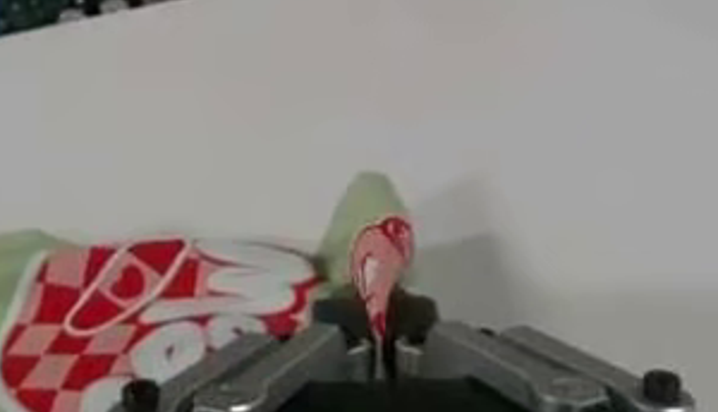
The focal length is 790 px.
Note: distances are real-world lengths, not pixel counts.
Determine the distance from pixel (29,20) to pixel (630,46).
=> They're about 1.150 metres apart.
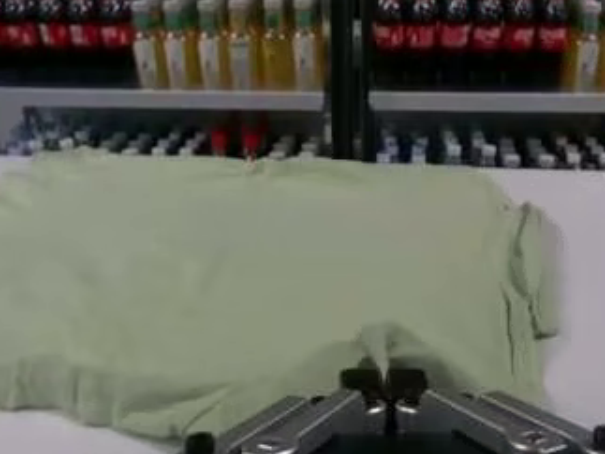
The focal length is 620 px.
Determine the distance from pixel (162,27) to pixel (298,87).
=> They're about 0.332 metres apart.
